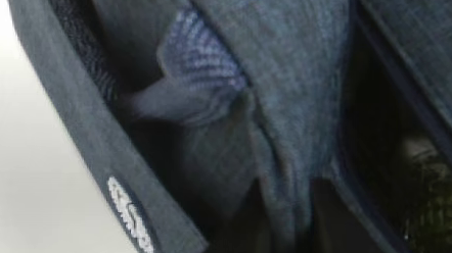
| camera depth of the bag fabric at (262, 14) (meters) | 0.102 |
| hand lateral shift for the bag fabric at (262, 14) (meters) | 0.006 to the left |
